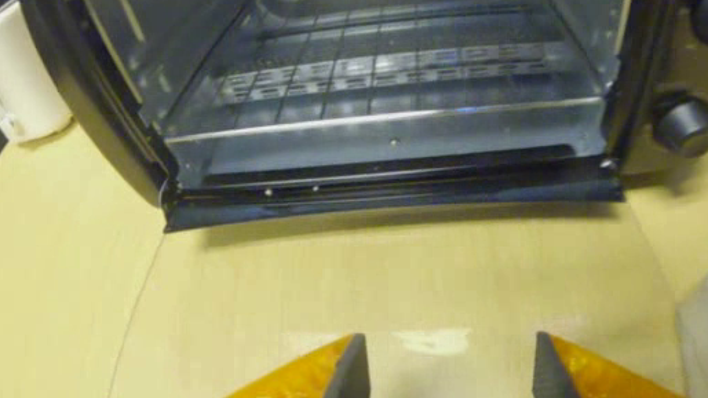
the toaster oven at pixel [401, 44] camera distance = 0.296 m
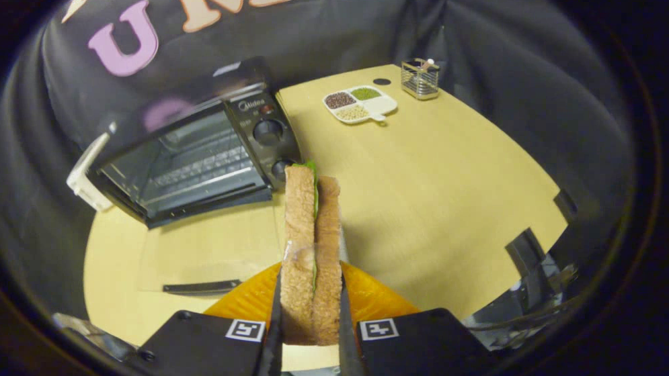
the open oven at pixel [195, 155] camera distance = 0.389 m
